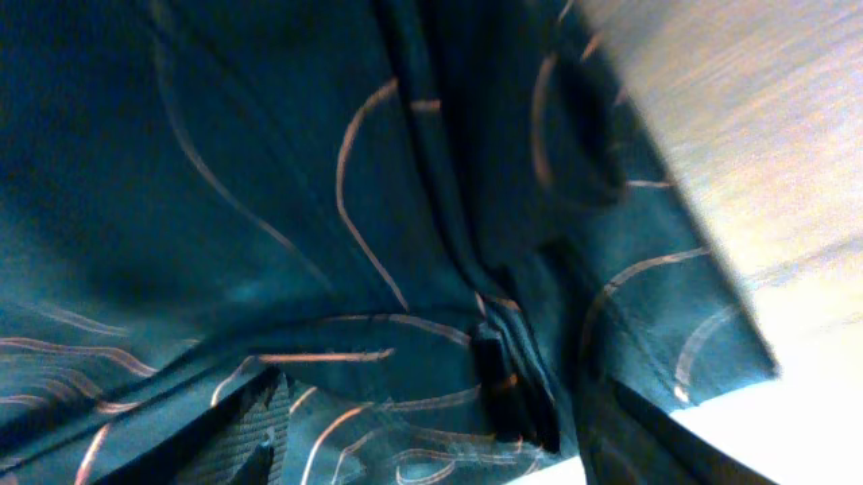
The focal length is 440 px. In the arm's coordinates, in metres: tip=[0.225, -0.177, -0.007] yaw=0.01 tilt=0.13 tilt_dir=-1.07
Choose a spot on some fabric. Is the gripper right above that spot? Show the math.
Fabric: at (337, 190)
Going straight down, the gripper lands at: (425, 386)
Gap right in the picture ≈ -0.015 m
Gap up in the picture ≈ 0.048 m
Picture right, in the arm's axes = (cos(yaw), sin(yaw)) = (cos(0.01), sin(0.01)) = (1.000, 0.010)
Picture up, in the arm's axes = (-sin(yaw), cos(yaw)) = (-0.010, 1.000)
Move = gap right × picture right + gap up × picture up = -0.015 × (1.000, 0.010) + 0.048 × (-0.010, 1.000) = (-0.015, 0.048) m
Goal = tip + move = (0.225, -0.177) + (-0.015, 0.048) = (0.210, -0.129) m
Distance to move = √((-0.015)² + 0.048²) = 0.050 m
Lined up (within 0.02 m)? 0.050 ≥ 0.02, so no
